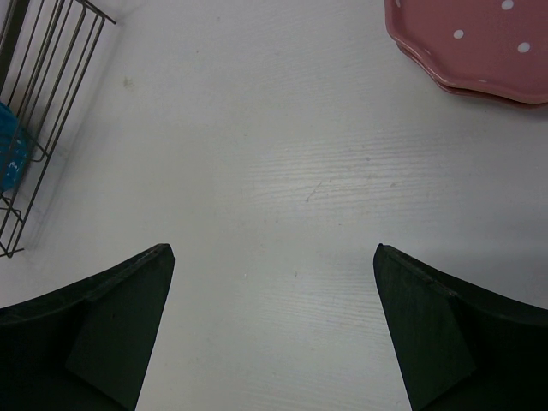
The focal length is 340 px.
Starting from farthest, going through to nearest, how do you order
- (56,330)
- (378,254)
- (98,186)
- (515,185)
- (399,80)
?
(98,186) → (399,80) → (515,185) → (378,254) → (56,330)

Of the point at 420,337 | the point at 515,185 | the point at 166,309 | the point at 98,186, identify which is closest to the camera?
the point at 420,337

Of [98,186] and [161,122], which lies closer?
[161,122]

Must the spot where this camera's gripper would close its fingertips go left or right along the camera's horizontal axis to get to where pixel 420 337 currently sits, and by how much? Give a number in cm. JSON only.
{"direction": "right", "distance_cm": 4.5}

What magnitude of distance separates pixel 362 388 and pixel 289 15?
13.18 inches

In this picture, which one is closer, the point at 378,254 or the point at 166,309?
the point at 378,254

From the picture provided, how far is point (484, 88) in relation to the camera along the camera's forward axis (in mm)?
211

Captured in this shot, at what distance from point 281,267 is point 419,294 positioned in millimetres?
218

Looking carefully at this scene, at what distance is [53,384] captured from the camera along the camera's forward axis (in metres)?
0.07

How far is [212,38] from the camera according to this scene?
34.8cm

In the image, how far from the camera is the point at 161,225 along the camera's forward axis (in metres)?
0.38

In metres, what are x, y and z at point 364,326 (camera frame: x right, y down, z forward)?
(0.078, 0.102, 0.280)

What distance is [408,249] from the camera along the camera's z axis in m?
0.27

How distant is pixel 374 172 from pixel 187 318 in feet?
0.81

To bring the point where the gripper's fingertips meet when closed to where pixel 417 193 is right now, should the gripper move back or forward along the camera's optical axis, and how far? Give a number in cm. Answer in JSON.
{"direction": "forward", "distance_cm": 11.3}

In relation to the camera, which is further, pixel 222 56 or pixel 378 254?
pixel 222 56

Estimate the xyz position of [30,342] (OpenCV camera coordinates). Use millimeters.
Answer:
(-46, 27, 64)

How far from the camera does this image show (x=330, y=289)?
0.960ft

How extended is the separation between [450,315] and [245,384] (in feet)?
0.98

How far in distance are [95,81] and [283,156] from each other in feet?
0.94

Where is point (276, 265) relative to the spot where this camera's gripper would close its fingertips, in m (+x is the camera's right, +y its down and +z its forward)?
(0.005, 0.037, 0.167)

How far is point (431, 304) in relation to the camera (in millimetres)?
93

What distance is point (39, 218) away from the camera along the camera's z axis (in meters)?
0.48

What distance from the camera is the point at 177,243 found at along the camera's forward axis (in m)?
0.37

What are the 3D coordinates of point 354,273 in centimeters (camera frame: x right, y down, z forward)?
(7.0, 5.8, 28.4)

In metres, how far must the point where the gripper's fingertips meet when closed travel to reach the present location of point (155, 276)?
0.05

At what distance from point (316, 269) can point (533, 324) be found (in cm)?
24.2
